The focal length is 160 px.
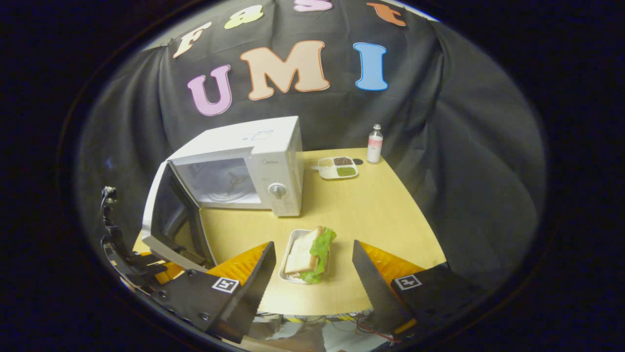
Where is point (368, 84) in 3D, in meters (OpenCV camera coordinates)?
(0.257, -0.488, 0.553)

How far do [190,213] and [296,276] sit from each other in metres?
0.46

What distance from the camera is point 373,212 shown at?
1.474ft

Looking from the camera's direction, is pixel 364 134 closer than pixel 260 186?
No

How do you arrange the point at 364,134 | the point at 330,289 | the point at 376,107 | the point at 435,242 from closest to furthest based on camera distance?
1. the point at 330,289
2. the point at 435,242
3. the point at 376,107
4. the point at 364,134

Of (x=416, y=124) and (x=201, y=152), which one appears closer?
(x=201, y=152)

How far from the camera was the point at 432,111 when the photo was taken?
0.59 m

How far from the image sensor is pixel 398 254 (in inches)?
12.46

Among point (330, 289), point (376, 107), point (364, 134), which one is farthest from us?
point (364, 134)

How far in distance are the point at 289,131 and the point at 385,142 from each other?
23.14 inches

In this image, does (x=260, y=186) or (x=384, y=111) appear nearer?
(x=260, y=186)

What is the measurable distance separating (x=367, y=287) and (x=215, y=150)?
426mm

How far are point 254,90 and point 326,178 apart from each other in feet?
1.80

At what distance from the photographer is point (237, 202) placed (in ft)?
1.57

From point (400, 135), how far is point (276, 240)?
32.29 inches

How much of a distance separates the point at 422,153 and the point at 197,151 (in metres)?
1.08

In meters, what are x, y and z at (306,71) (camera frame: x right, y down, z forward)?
(-0.025, -0.518, 0.512)

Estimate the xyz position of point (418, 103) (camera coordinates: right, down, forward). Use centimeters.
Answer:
(56.5, -45.9, 58.8)

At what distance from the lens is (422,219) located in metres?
0.39

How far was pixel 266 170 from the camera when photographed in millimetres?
347

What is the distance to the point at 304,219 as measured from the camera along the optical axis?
45.6 cm

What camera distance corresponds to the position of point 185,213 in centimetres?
40.8

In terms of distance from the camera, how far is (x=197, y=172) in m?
0.50
